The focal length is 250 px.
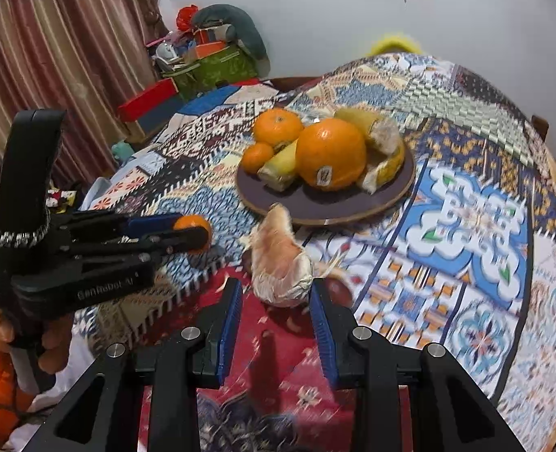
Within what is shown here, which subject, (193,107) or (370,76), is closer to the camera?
(370,76)

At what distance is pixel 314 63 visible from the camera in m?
1.337

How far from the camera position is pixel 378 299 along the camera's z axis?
0.511 feet

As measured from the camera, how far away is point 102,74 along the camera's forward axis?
1193 mm

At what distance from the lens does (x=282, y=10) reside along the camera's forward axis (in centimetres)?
110.5

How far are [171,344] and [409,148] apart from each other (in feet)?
0.859

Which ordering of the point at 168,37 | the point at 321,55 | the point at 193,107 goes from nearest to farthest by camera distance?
the point at 193,107 < the point at 321,55 < the point at 168,37

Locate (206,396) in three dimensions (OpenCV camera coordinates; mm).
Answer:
(-45, 109, 129)

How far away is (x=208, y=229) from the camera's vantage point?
19.5 cm

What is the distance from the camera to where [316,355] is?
13.9cm

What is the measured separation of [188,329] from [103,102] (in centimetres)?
191.8

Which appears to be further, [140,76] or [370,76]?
[140,76]

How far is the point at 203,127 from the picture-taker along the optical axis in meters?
0.414

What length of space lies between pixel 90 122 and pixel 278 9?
1.435 metres

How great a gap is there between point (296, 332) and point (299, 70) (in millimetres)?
1691

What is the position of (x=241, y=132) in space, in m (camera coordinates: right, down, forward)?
(-0.054, -0.139, 0.353)

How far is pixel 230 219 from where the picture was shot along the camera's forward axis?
248mm

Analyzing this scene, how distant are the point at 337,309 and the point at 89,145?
1901 mm

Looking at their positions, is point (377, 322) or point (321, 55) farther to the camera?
point (321, 55)

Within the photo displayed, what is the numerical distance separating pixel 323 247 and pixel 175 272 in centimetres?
13.0

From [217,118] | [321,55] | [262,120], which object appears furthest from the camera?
[321,55]

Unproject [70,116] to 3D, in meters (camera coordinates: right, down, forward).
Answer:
(-1.374, -0.731, 1.119)

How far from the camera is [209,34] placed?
49.38 inches
